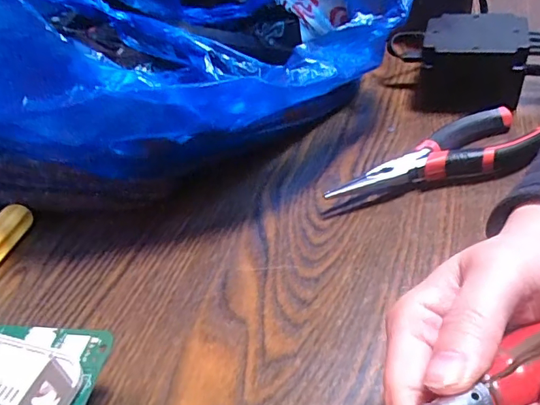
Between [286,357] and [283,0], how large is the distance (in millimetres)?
330

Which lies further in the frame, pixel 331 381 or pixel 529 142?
pixel 529 142

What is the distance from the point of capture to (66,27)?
0.987 ft

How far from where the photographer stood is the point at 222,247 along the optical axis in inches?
11.99

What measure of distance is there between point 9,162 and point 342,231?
225 millimetres

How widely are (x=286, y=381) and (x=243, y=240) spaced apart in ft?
0.33

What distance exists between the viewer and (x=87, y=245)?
0.32 metres

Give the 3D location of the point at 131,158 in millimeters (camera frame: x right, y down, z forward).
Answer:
(-89, -28, 315)

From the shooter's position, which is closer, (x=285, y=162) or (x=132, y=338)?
(x=132, y=338)

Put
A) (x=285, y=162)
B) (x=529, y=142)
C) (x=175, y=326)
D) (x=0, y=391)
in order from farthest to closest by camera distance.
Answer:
(x=285, y=162), (x=529, y=142), (x=175, y=326), (x=0, y=391)

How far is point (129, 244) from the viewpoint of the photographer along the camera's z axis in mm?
317

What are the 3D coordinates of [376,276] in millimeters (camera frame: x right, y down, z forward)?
(61, 42, 269)

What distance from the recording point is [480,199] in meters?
0.30

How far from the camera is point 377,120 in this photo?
1.251 ft

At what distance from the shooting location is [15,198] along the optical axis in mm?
350

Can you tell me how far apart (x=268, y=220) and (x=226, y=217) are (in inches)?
1.13

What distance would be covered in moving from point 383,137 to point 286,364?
0.654ft

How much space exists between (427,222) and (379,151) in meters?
0.08

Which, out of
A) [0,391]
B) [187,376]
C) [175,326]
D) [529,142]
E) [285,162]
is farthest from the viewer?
[285,162]

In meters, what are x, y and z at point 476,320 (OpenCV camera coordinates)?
(0.065, 0.037, 0.146)

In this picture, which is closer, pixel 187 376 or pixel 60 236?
pixel 187 376

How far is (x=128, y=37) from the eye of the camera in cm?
30.8

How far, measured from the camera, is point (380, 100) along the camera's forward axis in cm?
40.2
